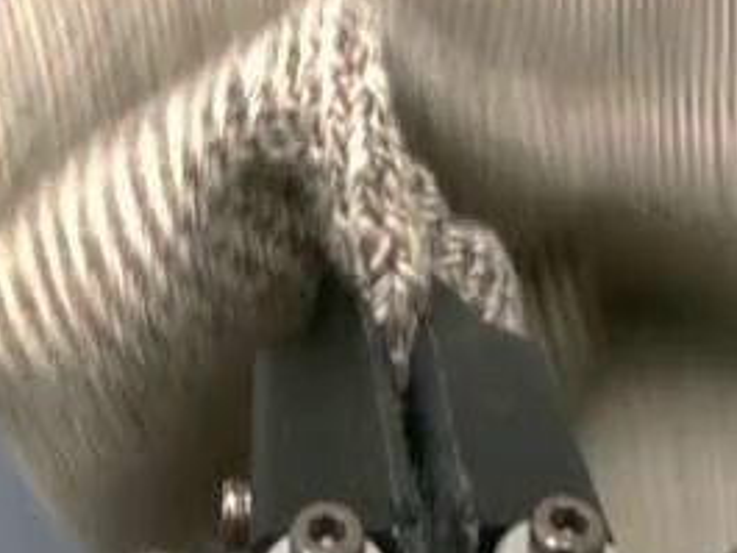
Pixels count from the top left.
Range to the spot at pixel column 196, row 376? Use inches. 5.5 inches
what is distance between the spot at pixel column 196, row 376 and the spot at pixel column 57, row 390
Use inches. 0.9 inches
For this image, determine the depth of the spot at pixel column 57, row 390. Use inches. 5.4 inches
